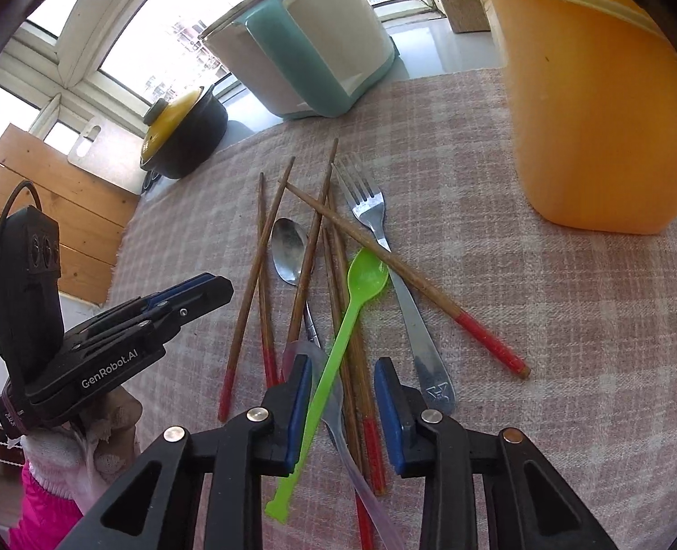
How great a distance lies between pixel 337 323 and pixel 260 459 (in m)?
0.110

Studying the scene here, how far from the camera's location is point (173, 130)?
0.973 feet

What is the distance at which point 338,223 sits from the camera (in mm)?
182

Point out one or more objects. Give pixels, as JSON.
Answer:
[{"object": "clear plastic spoon", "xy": [340, 432]}]

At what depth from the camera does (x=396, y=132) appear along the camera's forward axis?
0.654ft

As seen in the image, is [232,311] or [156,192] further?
[156,192]

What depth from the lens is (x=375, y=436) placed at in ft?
0.436

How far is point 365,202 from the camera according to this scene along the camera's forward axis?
0.619 ft

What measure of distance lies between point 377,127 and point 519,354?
20.0cm

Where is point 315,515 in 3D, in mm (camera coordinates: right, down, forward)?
(-15, 156, 130)

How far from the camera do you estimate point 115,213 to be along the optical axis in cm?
46.5

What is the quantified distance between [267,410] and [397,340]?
0.301ft

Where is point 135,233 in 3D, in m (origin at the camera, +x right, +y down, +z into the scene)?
(-0.399, -0.089, 0.435)

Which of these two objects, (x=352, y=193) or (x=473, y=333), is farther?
(x=352, y=193)

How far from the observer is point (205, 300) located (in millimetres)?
160

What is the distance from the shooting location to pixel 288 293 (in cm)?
19.7

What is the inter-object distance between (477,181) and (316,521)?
246 millimetres
